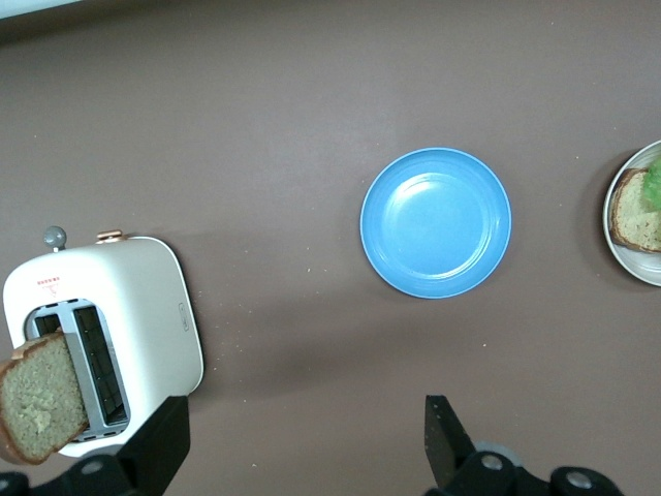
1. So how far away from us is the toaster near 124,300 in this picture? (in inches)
Its depth is about 16.2 inches.
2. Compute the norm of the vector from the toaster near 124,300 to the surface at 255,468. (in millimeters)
Somewhere around 340 millimeters.
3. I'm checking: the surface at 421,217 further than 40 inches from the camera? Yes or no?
No.
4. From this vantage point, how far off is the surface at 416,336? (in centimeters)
Estimated at 56.4 centimeters.
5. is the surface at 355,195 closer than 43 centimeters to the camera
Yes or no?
No.
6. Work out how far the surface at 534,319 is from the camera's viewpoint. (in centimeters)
That's 55.8 centimeters.
